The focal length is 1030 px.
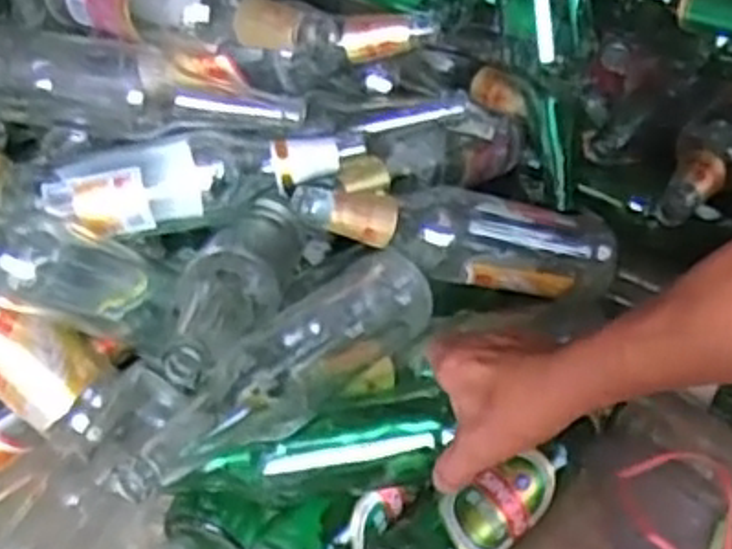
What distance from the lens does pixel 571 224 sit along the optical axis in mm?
783

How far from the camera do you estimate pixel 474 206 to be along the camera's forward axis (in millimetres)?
764

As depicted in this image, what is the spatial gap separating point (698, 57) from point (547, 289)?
0.718 feet

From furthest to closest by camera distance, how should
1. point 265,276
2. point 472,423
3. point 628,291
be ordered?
1. point 628,291
2. point 265,276
3. point 472,423

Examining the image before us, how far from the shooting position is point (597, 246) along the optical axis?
799 millimetres

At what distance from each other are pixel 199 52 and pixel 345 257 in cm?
19.7

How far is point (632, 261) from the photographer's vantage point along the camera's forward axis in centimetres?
86.6

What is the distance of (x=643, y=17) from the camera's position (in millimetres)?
746

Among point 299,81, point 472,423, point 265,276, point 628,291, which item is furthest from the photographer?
point 628,291

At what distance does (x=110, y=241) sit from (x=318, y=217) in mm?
152

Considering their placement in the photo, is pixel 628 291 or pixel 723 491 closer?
pixel 723 491

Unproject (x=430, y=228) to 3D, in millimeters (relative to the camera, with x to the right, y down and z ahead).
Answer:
(46, -33, 728)

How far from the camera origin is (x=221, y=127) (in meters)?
0.744

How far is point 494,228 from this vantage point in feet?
2.502

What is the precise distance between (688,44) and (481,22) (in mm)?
163

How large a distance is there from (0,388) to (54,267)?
0.093 m

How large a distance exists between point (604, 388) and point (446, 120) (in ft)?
0.944

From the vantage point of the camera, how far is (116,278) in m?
0.727

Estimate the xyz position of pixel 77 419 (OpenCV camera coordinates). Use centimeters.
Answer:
(-19.9, 10.0, 71.5)

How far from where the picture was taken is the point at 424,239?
0.742 metres

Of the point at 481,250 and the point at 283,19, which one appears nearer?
the point at 283,19

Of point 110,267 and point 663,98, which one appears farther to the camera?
point 663,98

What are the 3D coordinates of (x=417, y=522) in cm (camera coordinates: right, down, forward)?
(3.6, 17.4, 72.2)
